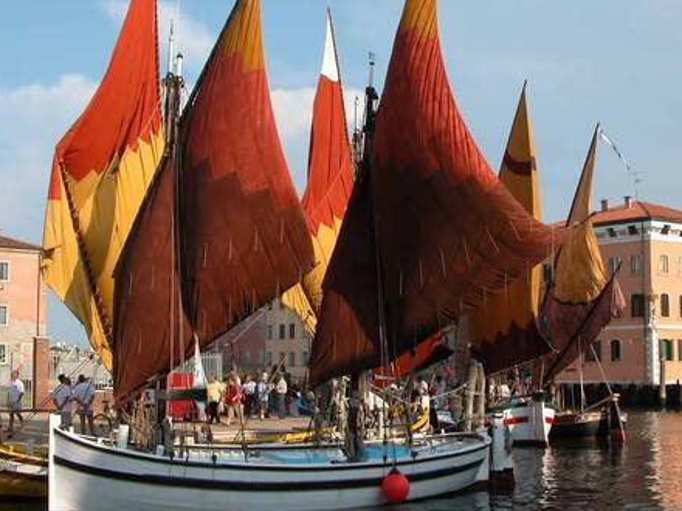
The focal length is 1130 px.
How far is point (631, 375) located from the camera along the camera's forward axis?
241ft

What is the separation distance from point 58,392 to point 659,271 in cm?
5451

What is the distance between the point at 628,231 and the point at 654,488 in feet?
162

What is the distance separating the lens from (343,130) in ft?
109

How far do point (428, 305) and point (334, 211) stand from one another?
9.58 meters

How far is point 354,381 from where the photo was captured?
24.0 metres

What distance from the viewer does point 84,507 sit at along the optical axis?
20167 millimetres

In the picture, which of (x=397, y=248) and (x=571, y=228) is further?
(x=571, y=228)

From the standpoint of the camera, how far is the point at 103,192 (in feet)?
79.8

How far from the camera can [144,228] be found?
21.7m

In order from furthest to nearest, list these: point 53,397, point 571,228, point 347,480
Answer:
1. point 571,228
2. point 53,397
3. point 347,480

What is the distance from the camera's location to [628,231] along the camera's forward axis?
73589 millimetres

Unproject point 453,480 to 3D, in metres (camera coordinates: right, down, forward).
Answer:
(2.37, 4.75, 23.81)

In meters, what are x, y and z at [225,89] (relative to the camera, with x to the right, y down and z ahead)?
(-2.26, -3.27, 22.30)

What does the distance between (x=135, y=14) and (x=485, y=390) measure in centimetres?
1672

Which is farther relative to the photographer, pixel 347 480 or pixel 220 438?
pixel 220 438

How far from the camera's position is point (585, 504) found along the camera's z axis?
23129mm

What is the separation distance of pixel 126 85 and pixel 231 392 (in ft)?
37.5

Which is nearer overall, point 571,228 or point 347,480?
point 347,480

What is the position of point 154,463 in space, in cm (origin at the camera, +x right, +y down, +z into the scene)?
(-329, 367, 2016)

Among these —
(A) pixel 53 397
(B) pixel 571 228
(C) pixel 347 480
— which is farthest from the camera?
(B) pixel 571 228

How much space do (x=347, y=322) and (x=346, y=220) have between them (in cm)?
223

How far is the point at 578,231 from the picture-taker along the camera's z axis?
3866 centimetres
